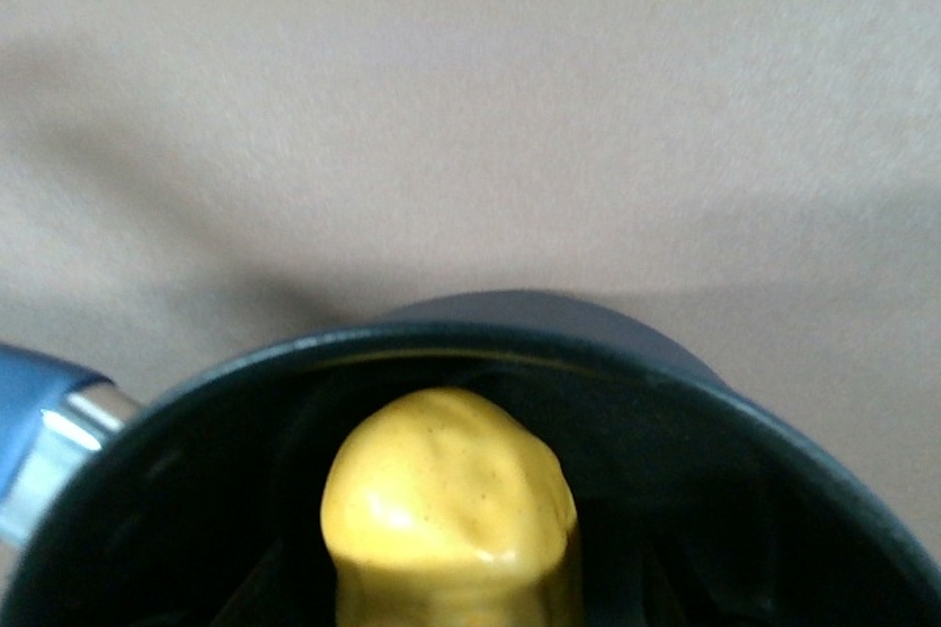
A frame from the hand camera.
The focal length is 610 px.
You point straight at the potato after moving 0.1 cm left and 2.3 cm up.
